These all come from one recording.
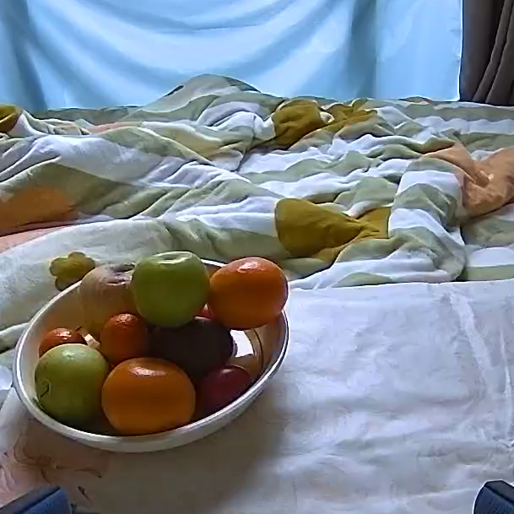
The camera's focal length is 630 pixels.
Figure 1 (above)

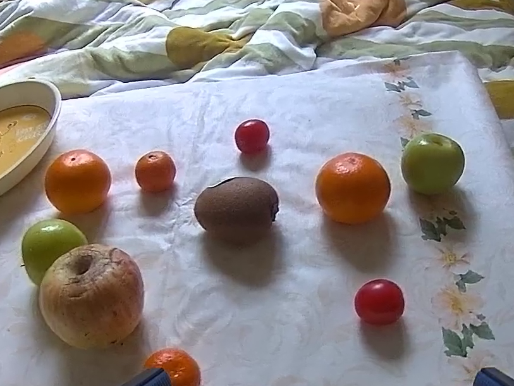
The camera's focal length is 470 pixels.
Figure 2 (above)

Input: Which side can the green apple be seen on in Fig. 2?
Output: Right.
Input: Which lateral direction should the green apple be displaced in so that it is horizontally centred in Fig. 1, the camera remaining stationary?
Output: Right.
